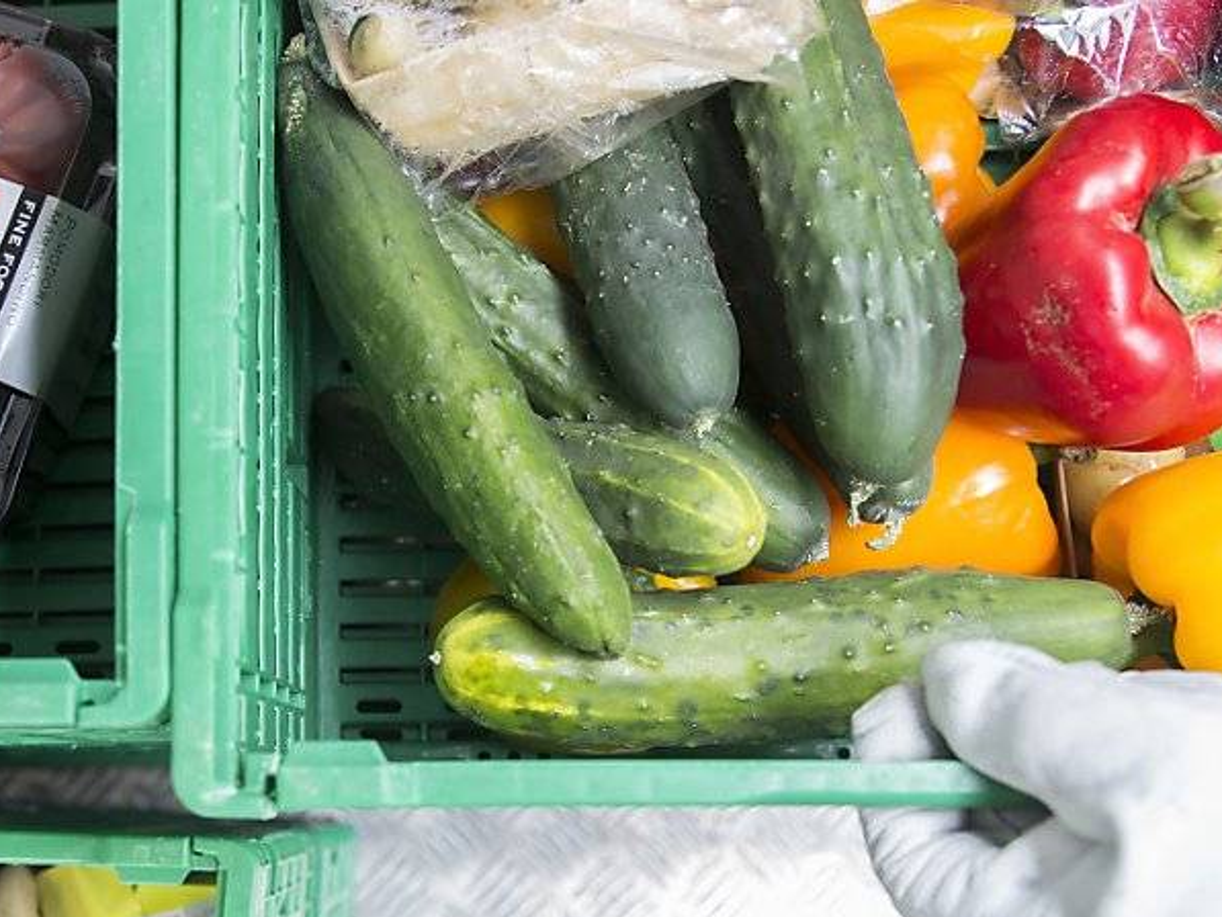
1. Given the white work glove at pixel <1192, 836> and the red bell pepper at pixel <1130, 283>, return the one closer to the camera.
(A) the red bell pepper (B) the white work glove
B
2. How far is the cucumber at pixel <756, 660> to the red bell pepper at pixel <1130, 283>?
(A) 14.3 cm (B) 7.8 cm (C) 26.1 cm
A
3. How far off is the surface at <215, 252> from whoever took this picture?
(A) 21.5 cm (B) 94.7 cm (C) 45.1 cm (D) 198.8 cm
C
